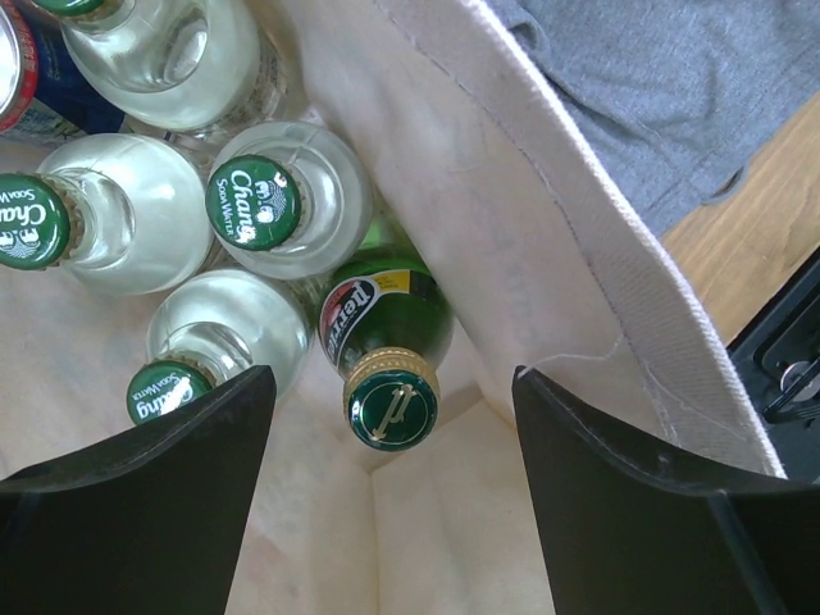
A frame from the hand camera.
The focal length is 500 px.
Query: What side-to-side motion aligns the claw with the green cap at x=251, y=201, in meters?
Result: left by 0.039 m
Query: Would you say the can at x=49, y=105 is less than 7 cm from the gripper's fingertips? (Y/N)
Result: N
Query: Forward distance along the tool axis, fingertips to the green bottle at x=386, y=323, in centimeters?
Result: about 3.3 cm
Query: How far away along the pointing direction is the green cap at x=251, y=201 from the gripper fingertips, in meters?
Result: about 0.034 m
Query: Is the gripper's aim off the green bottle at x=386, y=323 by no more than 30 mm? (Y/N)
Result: Y
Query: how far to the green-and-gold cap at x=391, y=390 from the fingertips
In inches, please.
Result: about 0.5 in
